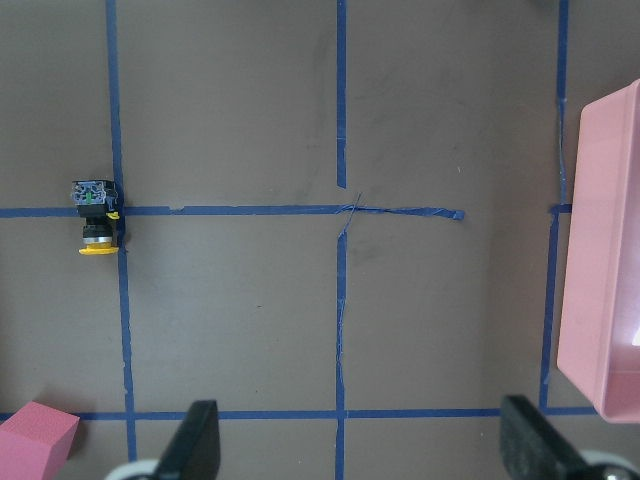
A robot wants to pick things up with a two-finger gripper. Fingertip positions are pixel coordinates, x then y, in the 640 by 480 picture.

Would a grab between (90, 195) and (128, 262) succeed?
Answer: No

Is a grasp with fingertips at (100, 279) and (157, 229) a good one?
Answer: No

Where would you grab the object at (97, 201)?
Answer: [[80, 219], [132, 211]]

